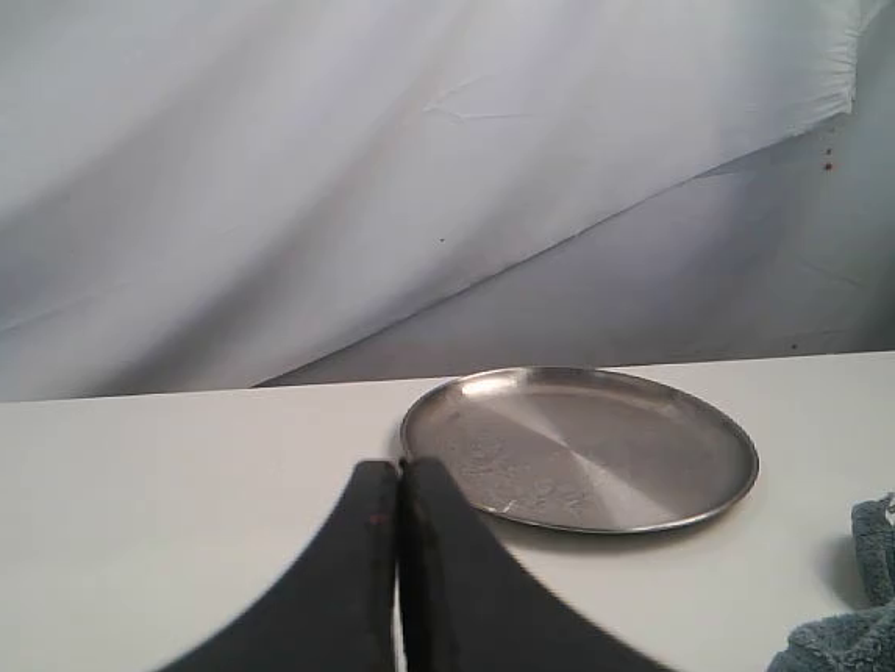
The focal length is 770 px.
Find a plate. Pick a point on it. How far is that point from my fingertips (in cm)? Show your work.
Where the fingertips would meet: at (403, 545), depth ~ 12.0 cm
Plate: at (583, 450), depth ~ 44.4 cm
Forward = object depth - fingertip depth = 44.4 - 12.0 = 32.4 cm
Right of the fingertips ~ 10.8 cm
Down from the fingertips ~ 3.2 cm
Straight-line distance = sqrt(forward**2 + right**2 + down**2) = sqrt(32.4**2 + 10.8**2 + 3.2**2) = 34.3 cm
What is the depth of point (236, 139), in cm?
64.3
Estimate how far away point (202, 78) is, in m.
0.616
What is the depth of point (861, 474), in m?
0.410
